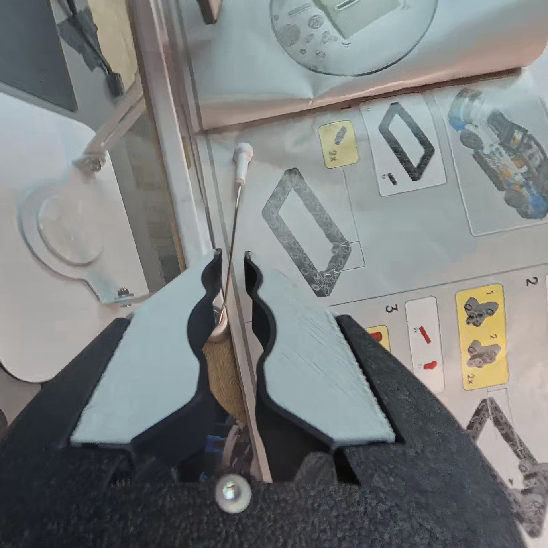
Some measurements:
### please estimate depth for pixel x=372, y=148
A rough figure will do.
19 cm

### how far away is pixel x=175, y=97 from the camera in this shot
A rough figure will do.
17 cm

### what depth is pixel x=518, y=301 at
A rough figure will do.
20 cm

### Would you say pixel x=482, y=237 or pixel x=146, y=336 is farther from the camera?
Pixel x=482, y=237

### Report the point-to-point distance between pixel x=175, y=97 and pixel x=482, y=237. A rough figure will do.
19 cm

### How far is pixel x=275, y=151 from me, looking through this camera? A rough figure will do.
18 cm

